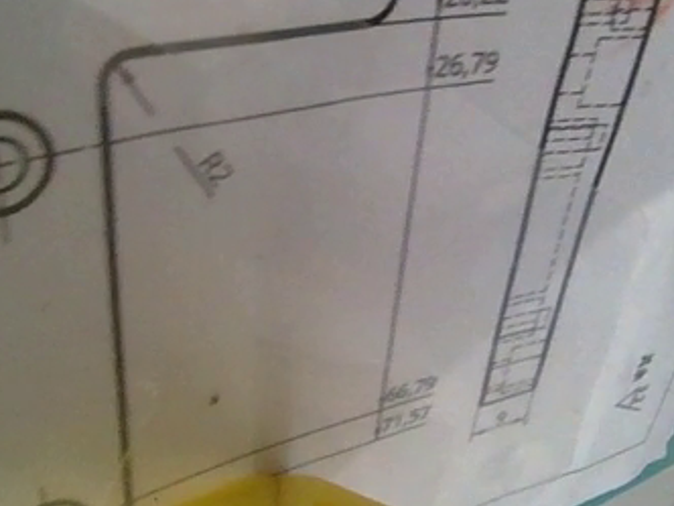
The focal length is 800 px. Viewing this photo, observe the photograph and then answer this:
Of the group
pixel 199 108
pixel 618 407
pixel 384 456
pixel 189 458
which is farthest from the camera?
pixel 618 407

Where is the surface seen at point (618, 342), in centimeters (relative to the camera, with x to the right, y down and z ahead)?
(4.2, 1.3, 12.4)

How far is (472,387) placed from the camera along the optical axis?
10.8 centimetres

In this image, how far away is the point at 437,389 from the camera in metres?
0.104

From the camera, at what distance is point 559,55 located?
85 mm

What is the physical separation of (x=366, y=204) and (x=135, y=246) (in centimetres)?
2.4

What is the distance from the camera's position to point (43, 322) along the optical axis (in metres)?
0.066

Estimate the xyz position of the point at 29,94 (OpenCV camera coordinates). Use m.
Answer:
(-0.022, -0.011, 0.056)

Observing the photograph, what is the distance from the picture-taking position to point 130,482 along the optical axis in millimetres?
81

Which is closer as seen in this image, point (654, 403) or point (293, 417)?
point (293, 417)

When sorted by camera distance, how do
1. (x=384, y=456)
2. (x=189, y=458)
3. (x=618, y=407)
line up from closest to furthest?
(x=189, y=458) < (x=384, y=456) < (x=618, y=407)

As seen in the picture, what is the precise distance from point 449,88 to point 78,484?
0.053 metres

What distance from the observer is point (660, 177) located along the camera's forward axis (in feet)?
0.354

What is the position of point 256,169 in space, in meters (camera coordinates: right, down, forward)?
(-0.007, -0.007, 0.070)

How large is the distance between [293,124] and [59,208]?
0.022 m

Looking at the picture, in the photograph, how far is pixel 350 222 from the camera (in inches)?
3.16

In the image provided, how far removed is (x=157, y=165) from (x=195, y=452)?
35 millimetres

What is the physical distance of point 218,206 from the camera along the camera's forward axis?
0.070m

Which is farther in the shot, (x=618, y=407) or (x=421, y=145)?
(x=618, y=407)

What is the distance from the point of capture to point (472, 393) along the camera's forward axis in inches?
4.28

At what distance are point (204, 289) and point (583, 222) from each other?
0.053 meters
